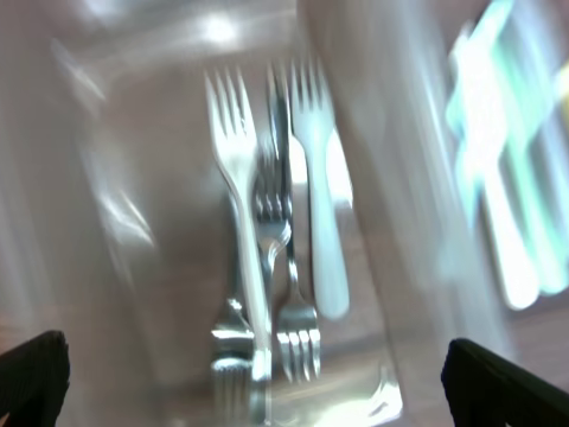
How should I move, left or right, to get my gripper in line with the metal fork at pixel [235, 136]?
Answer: left
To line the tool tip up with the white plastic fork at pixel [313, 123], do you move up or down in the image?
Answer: up
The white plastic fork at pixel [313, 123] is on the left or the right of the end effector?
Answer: right
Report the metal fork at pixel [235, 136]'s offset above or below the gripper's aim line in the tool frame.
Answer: up by 0.7 centimeters
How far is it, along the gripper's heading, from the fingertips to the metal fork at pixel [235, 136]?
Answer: 17.6 centimeters
